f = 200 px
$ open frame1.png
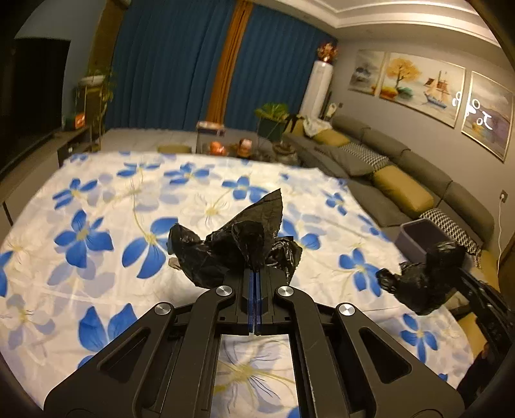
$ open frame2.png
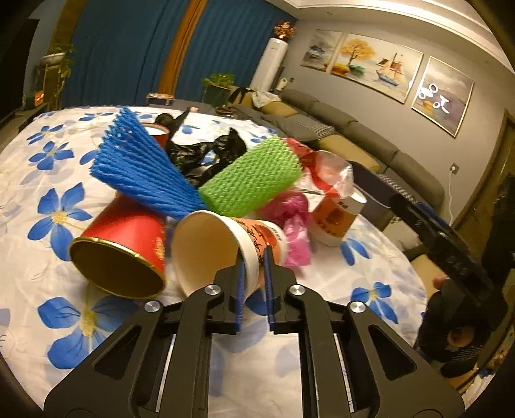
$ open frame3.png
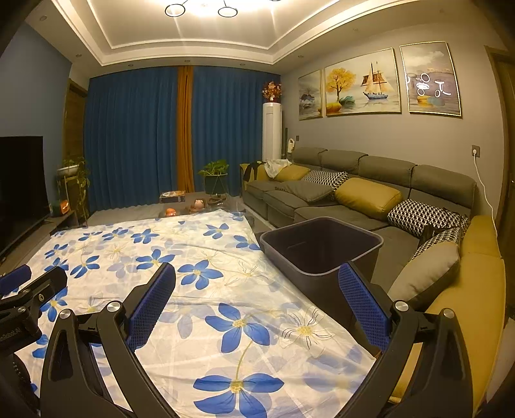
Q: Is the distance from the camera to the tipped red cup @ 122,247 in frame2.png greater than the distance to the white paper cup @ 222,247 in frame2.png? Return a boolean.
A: False
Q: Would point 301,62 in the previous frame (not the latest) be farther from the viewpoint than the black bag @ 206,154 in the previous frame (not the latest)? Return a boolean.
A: True
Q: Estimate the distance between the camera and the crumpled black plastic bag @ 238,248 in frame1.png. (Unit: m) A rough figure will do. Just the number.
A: 0.1
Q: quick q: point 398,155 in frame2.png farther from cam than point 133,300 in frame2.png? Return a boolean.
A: True
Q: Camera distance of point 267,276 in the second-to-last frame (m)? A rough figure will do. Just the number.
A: 0.1
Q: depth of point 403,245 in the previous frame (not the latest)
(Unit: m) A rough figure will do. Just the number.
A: 0.6
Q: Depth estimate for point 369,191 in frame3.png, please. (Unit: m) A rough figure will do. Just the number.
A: 1.5
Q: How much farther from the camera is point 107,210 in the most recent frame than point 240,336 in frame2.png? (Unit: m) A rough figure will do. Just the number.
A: 2.6
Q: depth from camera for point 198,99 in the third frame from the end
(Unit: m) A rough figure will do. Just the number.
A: 2.6
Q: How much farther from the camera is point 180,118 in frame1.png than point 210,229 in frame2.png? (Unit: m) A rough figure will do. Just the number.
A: 2.5
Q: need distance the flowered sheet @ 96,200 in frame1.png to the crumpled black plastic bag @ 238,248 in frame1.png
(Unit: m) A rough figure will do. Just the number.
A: 0.3
